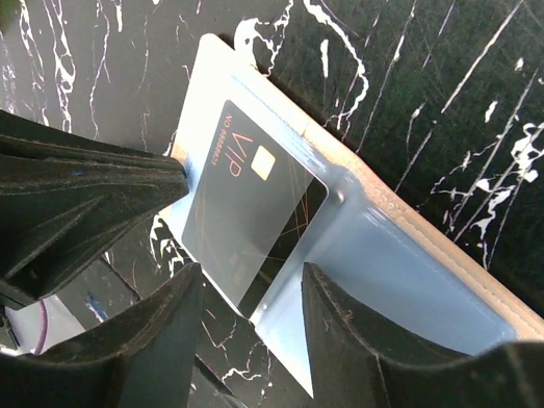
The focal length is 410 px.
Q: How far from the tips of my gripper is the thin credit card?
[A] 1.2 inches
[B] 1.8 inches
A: A
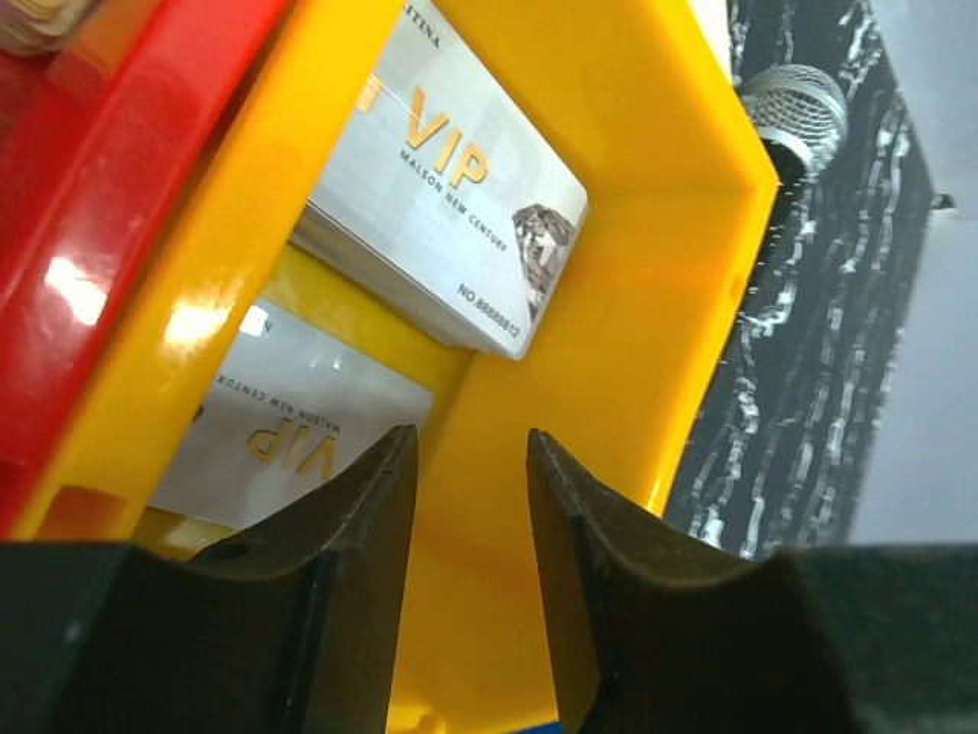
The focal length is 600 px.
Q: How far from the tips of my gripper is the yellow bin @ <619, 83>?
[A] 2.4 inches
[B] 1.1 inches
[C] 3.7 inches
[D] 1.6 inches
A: C
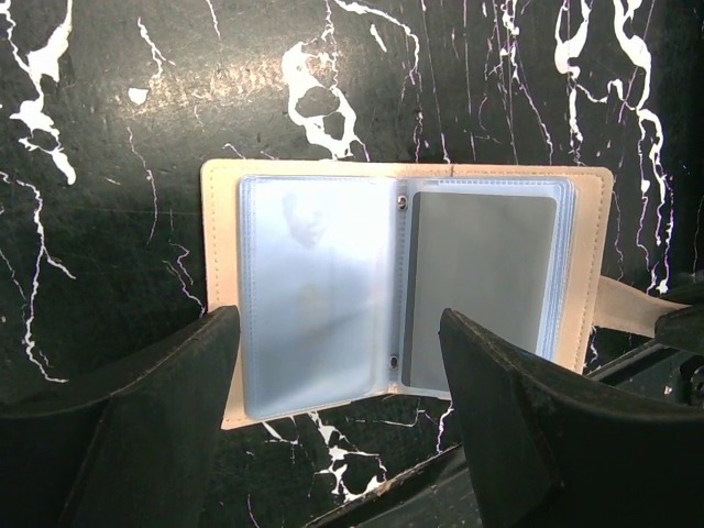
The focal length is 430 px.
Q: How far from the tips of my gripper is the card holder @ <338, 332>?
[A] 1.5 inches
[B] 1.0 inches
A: B
